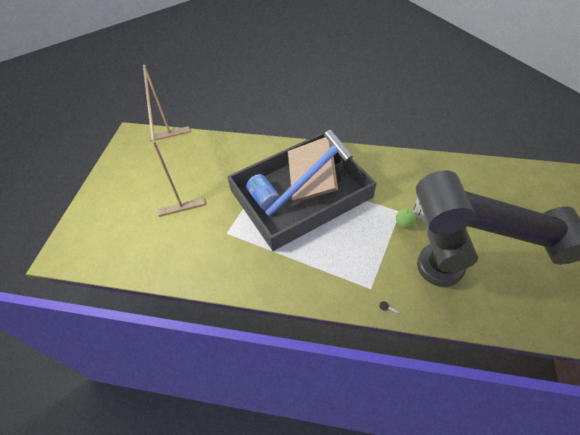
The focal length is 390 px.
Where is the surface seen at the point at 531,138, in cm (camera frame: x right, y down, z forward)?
(147.7, -48.1, 238.9)

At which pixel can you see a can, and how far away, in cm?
[262, 191], 127.9 cm

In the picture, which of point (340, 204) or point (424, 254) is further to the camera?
point (340, 204)

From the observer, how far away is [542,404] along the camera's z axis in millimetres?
824

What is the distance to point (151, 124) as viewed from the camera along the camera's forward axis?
3.731 ft

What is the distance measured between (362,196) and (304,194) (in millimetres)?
195

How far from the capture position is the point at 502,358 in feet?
5.376

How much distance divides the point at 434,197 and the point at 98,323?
2.736 ft

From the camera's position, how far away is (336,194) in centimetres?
135.1

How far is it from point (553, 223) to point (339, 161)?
25.89 inches

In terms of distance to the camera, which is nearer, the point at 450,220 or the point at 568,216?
the point at 450,220

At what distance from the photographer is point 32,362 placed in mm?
1710

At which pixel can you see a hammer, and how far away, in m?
(312,170), 1.211 m

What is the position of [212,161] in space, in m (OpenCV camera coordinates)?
(-0.291, -0.212, 1.475)

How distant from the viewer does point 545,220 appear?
0.941 metres

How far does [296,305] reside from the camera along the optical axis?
112.1cm

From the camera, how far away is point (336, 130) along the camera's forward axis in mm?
2507

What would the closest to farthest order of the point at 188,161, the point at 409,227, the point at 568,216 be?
the point at 568,216
the point at 409,227
the point at 188,161

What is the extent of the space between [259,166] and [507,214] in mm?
783
